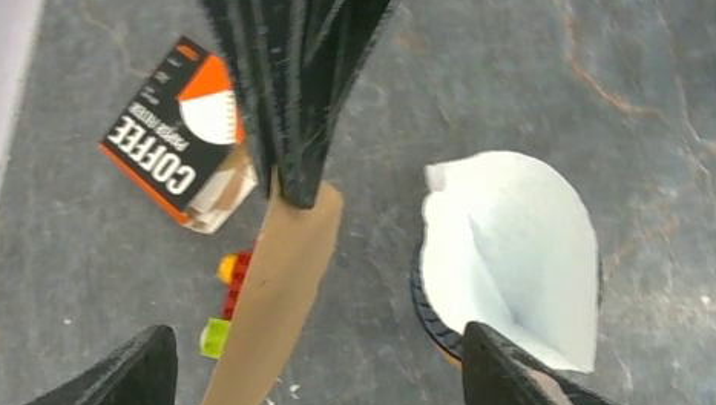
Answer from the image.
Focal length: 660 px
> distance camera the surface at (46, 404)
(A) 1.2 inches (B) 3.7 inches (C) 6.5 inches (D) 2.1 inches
B
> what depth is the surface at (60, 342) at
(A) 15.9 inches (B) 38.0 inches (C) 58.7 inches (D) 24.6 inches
D
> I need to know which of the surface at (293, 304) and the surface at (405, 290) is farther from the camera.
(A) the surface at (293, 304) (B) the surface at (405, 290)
B
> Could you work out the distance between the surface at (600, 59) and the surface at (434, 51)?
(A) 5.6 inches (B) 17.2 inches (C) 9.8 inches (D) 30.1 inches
A
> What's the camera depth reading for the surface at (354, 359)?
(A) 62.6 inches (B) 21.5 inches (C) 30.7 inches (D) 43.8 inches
B
